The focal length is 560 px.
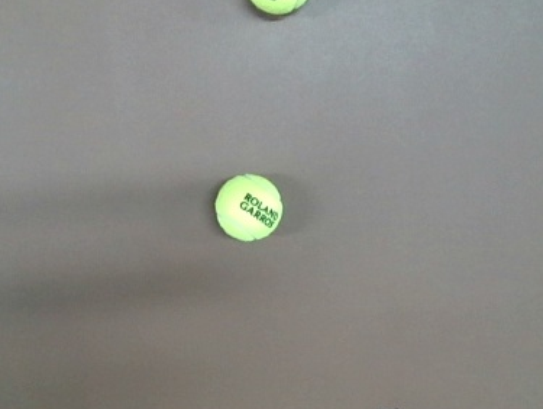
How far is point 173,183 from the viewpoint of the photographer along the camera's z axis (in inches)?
23.87

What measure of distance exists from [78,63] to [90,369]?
0.35 metres

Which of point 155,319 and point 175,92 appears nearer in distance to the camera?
point 175,92

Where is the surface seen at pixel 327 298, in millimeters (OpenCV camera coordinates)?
(63, 106, 637)

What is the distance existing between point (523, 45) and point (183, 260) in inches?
16.71

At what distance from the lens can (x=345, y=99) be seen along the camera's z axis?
0.59 meters

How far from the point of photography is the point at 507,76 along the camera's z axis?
594mm

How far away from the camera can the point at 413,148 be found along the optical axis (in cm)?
60.7

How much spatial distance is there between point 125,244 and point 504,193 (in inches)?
16.53

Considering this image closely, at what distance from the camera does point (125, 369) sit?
0.65 meters

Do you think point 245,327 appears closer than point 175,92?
No

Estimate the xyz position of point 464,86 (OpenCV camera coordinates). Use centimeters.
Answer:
(20.0, -12.3, 59.5)

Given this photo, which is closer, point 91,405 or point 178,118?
point 178,118

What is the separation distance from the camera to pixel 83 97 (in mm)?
585

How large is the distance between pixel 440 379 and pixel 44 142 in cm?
52.4

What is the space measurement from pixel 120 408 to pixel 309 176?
0.35 meters

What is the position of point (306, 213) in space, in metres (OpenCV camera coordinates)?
(0.037, 0.010, 0.617)

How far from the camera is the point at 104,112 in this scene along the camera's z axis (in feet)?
1.93

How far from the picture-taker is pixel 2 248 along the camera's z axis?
61.4cm

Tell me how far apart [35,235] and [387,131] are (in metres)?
0.40

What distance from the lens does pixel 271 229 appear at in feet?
1.88
